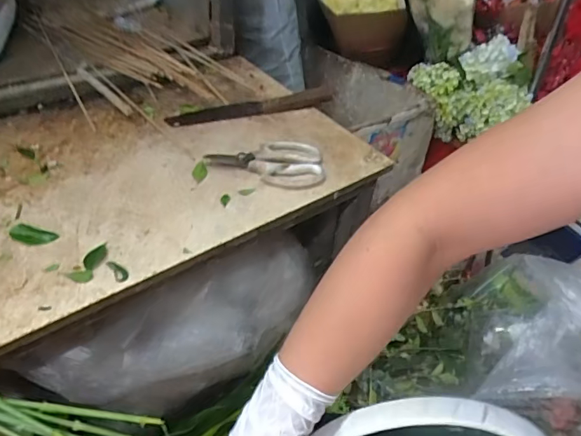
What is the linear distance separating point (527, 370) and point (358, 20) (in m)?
0.800

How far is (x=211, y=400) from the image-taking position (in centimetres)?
69.0

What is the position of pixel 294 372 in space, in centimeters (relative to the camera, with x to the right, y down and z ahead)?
(0.3, 11.5, 34.1)

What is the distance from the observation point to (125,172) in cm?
63.0

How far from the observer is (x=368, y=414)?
363mm

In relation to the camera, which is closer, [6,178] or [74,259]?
[74,259]

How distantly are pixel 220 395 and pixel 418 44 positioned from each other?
0.943 meters

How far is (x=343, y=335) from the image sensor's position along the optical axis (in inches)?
12.97

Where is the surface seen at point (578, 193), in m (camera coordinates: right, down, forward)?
(0.155, -0.013, 0.246)

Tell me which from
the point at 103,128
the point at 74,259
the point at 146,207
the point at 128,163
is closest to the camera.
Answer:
the point at 74,259

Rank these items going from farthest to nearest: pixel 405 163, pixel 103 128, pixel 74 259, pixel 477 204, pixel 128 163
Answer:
pixel 405 163
pixel 103 128
pixel 128 163
pixel 74 259
pixel 477 204

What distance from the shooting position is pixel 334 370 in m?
0.335

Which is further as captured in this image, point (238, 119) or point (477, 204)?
point (238, 119)

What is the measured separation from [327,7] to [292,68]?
23.8cm

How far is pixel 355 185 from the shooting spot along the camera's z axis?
0.640 m

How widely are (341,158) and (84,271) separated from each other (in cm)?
37.9

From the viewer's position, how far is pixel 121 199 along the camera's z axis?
0.582m

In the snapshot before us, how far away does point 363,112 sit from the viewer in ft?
3.893

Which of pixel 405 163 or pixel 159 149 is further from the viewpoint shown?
pixel 405 163

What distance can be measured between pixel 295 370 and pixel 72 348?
1.105ft

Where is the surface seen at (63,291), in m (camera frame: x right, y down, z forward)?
(-0.232, 0.075, 0.468)

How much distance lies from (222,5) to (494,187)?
0.859 meters

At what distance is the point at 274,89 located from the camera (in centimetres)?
84.3
